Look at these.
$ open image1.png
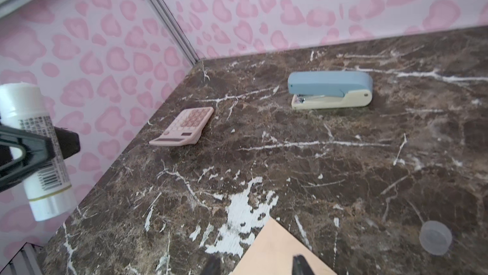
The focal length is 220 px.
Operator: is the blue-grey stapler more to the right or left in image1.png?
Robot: right
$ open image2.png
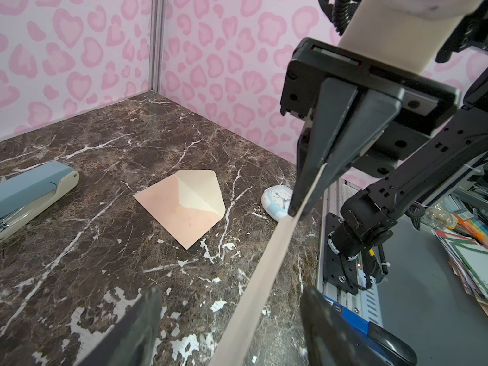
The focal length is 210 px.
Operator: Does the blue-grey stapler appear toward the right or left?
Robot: left
